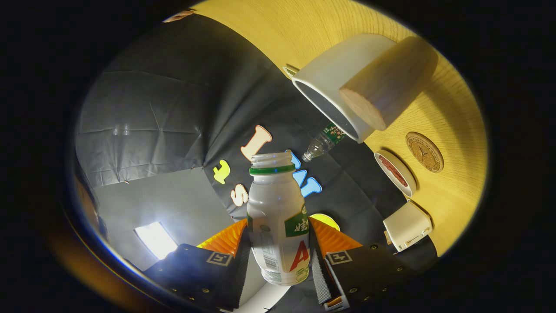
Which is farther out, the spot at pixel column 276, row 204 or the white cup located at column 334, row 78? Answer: spot at pixel column 276, row 204
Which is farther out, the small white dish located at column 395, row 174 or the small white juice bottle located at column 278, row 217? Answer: small white dish
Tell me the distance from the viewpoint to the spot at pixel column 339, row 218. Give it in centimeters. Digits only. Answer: 77
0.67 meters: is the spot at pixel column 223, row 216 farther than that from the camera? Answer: Yes
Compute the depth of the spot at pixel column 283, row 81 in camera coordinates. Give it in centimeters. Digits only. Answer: 77
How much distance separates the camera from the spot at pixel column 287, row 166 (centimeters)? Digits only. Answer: 10
